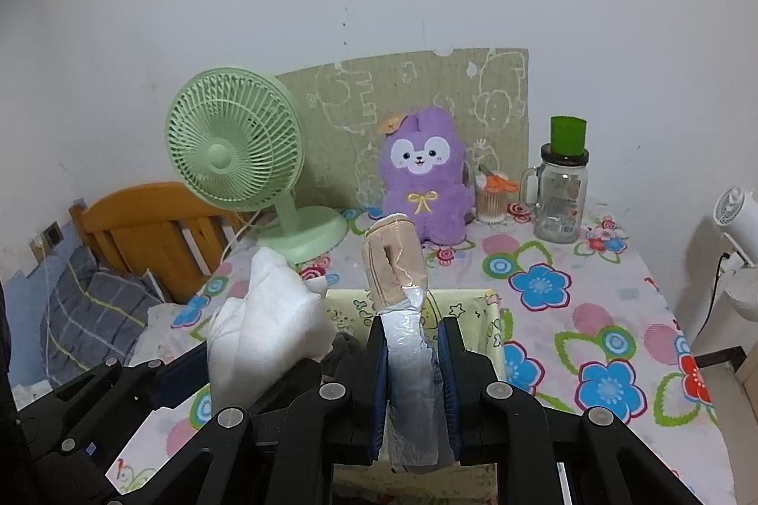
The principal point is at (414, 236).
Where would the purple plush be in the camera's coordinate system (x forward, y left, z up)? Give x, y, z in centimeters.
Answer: (48.9, -1.5, 13.3)
